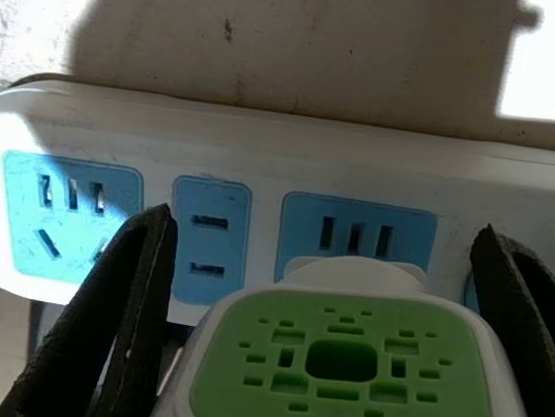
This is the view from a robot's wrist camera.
the power strip at (306, 191) ↔ the surface at (384, 185) distance: 0.019 m
the power strip at (306, 191) rearward offset from the surface at (370, 381): 0.085 m
the surface at (49, 137) distance from viewpoint: 0.171 m
lens-to-surface at (384, 185) distance: 0.162 m
the surface at (404, 304)-the surface at (296, 117) closer to camera: the surface at (404, 304)
line length the surface at (296, 117) to the surface at (49, 137): 0.064 m
